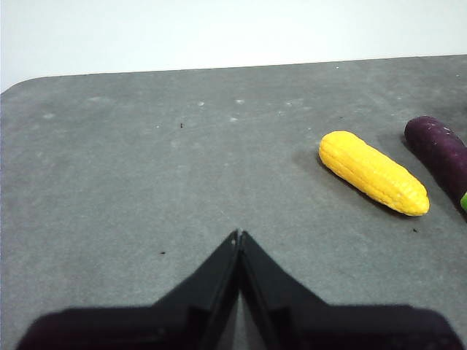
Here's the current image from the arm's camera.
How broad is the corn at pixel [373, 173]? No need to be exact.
Approximately 0.05 metres
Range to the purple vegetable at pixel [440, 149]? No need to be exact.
Approximately 0.35 metres
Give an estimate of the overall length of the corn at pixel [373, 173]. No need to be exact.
Approximately 0.13 metres
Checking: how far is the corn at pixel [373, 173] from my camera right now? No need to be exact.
Approximately 0.31 metres
